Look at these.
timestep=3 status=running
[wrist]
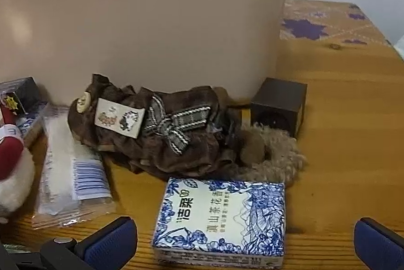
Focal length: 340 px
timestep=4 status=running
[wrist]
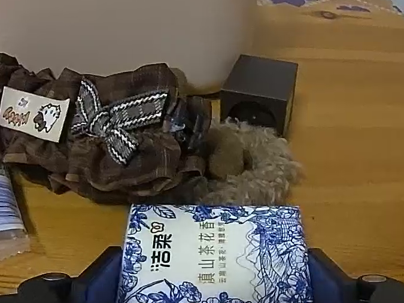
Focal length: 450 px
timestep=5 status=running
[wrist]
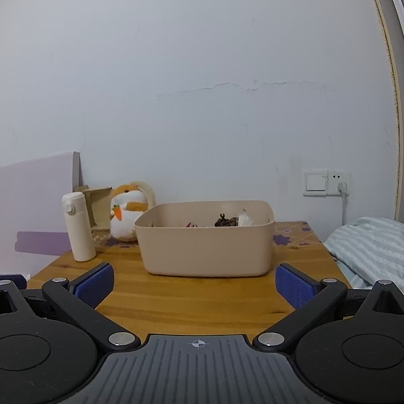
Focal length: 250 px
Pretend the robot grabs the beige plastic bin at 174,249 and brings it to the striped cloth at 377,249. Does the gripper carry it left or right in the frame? right
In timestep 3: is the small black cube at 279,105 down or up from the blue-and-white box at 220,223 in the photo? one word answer up
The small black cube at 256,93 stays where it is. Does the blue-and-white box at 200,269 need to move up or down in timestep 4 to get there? up
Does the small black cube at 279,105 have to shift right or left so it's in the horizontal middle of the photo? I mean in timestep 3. left
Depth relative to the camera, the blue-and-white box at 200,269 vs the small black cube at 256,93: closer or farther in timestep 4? closer
